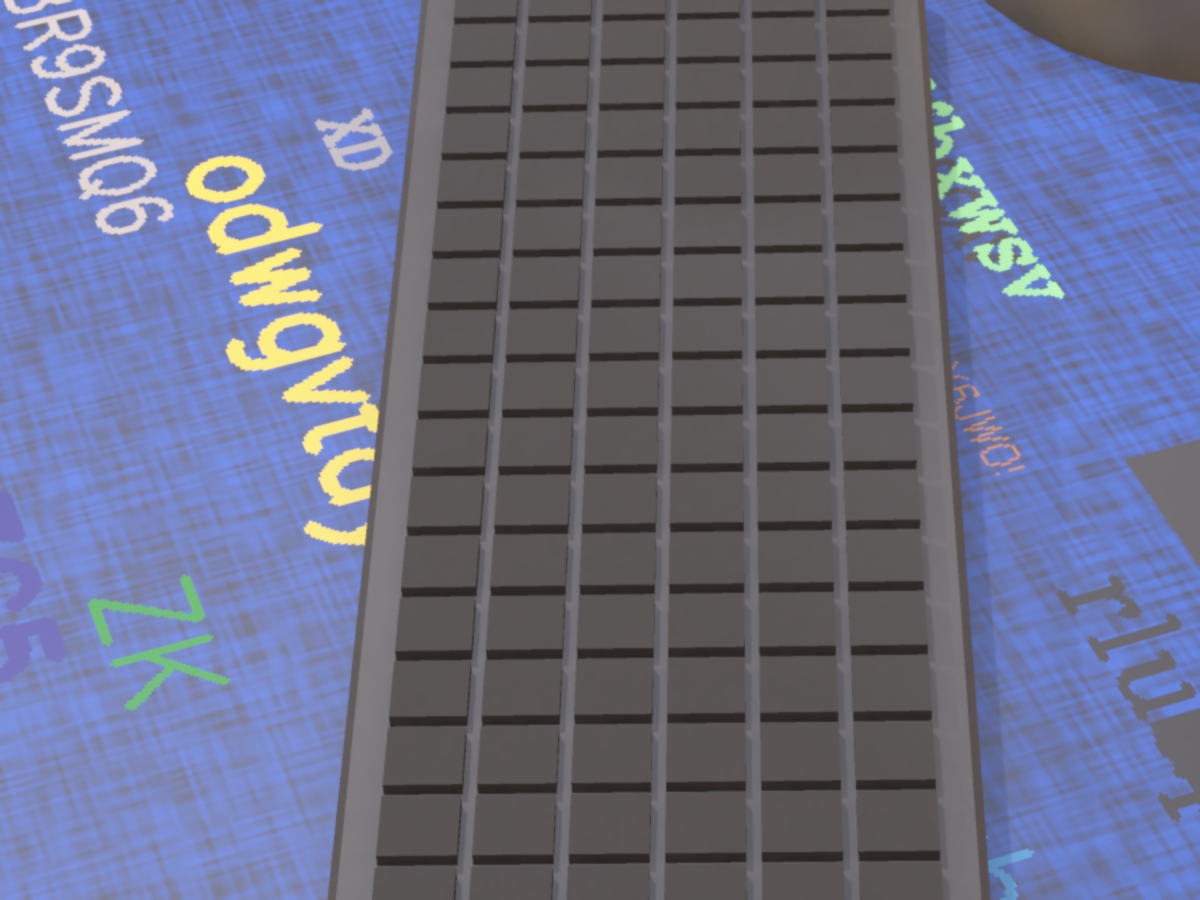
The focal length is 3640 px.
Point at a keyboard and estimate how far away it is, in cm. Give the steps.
Pixel: (665, 470)
Edges: (374, 450), (957, 450)
Size in the image = 957 - 374 = 583 px
Physical size ≈ 12.9 cm
Depth = focal length · physical size / size in the image = 3640 · 12.9 / 583 = 80.5 cm
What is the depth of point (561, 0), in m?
0.934
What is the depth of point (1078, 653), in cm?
77.6
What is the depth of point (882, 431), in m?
0.805
